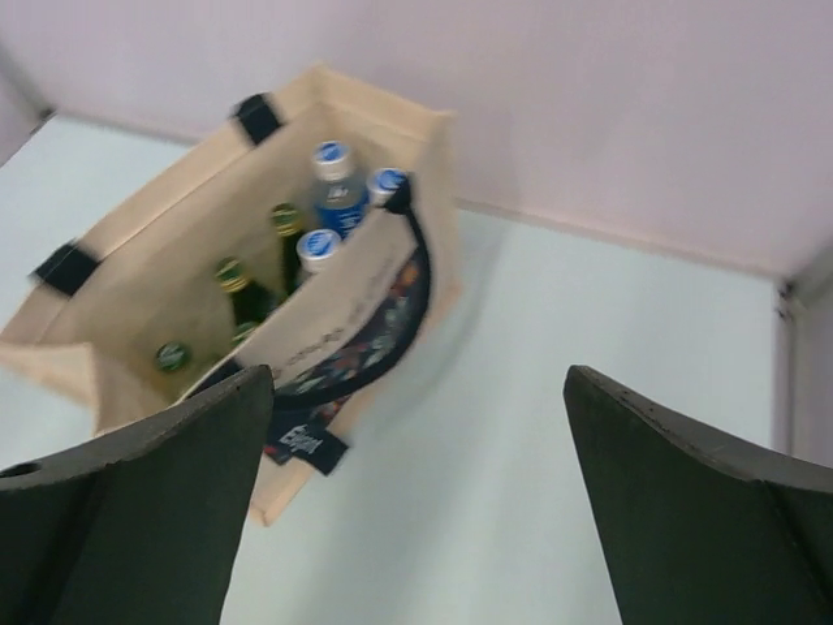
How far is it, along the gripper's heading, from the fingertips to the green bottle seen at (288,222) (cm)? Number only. 26.2
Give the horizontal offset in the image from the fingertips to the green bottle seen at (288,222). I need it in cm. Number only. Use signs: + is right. -11.6
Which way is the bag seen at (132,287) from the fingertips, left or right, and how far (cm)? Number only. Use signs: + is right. -22.9
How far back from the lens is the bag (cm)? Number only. 40.1
